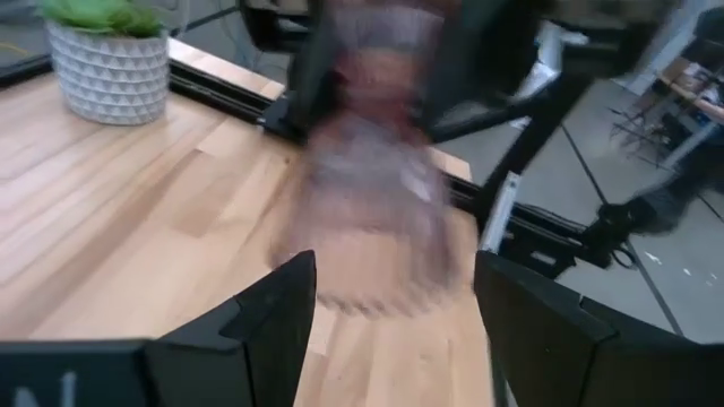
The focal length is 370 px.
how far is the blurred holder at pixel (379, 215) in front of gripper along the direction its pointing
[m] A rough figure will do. About 0.01 meters.
